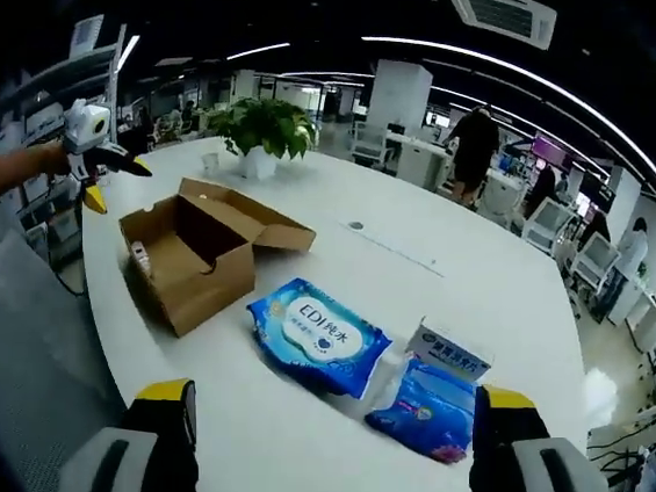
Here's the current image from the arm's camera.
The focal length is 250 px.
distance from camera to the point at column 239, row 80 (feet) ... 16.3
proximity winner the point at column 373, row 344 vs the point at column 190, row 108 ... point at column 373, row 344
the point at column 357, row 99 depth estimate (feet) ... 17.4
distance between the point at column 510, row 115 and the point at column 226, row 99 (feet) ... 23.3
